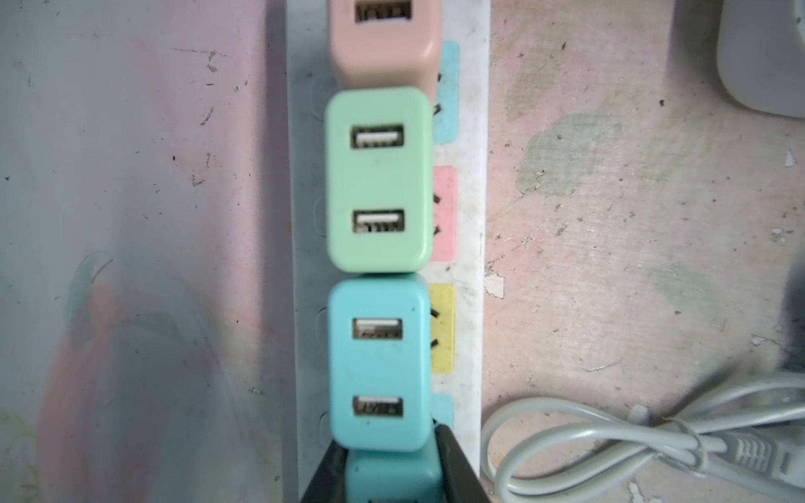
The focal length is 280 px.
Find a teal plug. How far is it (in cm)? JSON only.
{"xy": [379, 364], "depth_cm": 7.0}
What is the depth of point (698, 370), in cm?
13.4
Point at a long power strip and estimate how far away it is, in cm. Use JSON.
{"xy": [472, 218], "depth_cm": 10.8}
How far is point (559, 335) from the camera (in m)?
0.137
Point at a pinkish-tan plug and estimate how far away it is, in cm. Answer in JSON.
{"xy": [384, 39], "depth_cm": 6.5}
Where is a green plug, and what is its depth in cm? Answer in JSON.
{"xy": [377, 179], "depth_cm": 6.7}
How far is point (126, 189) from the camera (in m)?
0.146
